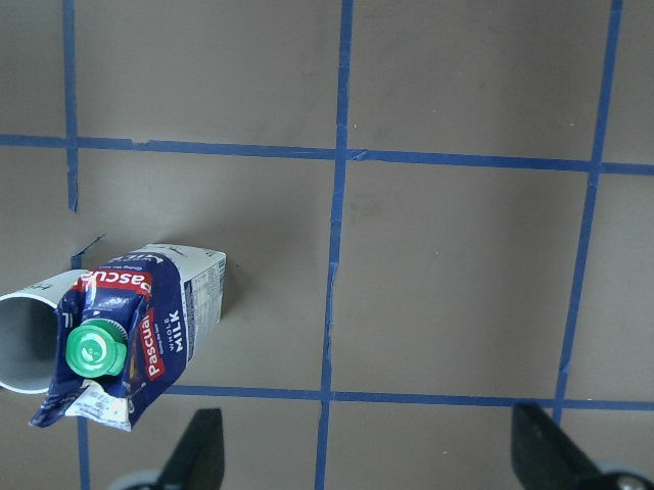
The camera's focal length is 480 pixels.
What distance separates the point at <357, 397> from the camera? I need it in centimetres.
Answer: about 47.8 centimeters
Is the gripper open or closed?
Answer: The gripper is open.
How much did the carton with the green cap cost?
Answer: I can't tell its price from the photo.
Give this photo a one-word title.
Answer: Carton
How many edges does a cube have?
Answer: Twelve edges
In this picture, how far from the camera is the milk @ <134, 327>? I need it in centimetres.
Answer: about 27.3 centimeters
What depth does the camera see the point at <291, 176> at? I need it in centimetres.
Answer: about 43.8 centimeters
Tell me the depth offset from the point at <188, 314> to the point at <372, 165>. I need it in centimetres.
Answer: about 8.3 centimeters
